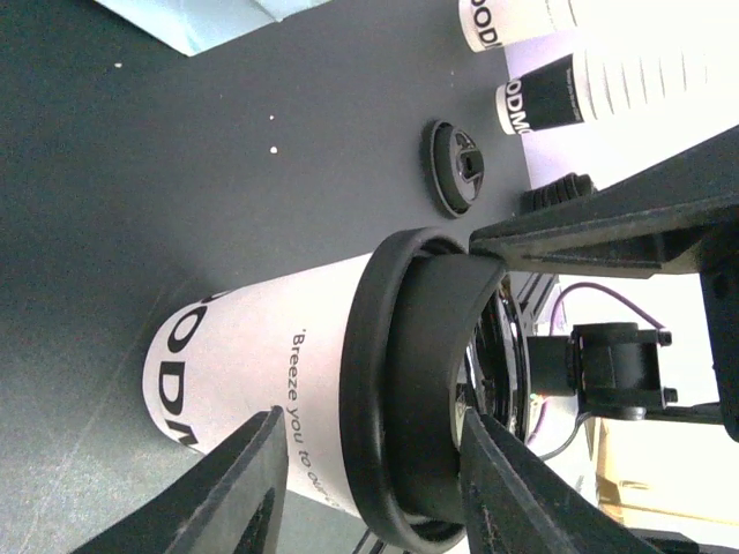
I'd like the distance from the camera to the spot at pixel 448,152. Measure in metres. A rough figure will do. Its depth is about 0.37 m.
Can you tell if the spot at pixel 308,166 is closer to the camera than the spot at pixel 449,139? Yes
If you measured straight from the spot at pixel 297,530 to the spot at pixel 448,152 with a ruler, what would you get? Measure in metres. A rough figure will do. Somewhere around 0.29 m.
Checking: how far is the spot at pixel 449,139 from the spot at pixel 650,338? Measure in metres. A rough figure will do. Roughly 0.24 m.
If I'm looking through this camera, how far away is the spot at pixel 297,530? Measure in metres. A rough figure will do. 0.22 m.
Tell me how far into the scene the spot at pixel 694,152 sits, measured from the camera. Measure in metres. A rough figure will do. Roughly 0.10 m from the viewpoint.
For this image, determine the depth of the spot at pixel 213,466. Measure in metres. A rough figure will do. 0.07 m.
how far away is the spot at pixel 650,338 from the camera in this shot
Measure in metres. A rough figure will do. I'd estimate 0.38 m.
